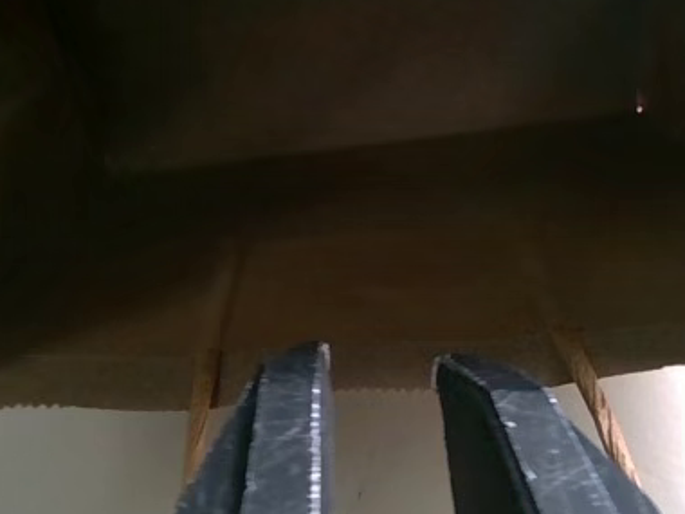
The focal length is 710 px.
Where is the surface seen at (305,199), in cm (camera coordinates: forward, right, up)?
(19.5, -1.0, 1.6)

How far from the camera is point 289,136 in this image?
21.0cm

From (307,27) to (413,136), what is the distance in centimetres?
4.4

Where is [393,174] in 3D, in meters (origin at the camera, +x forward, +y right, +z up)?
(0.199, 0.014, 0.023)

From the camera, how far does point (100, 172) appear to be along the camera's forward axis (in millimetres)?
209

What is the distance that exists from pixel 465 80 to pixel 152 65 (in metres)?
0.09

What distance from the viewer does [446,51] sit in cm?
19.5

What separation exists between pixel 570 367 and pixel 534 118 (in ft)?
0.32

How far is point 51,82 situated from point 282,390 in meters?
0.14

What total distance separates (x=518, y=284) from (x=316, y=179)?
7.3 centimetres

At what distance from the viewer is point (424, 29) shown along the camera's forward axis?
191mm

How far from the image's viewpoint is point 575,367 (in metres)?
0.13

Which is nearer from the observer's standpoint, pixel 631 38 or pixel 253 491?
pixel 253 491

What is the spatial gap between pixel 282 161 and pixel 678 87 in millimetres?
108

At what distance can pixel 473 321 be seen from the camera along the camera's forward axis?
5.62 inches

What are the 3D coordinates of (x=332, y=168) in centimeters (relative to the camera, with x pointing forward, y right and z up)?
(20.5, -0.3, 2.5)

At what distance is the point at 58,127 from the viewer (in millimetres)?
189

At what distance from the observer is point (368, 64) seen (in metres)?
0.20

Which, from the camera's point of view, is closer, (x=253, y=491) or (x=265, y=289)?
(x=253, y=491)

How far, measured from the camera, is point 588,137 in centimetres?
19.6
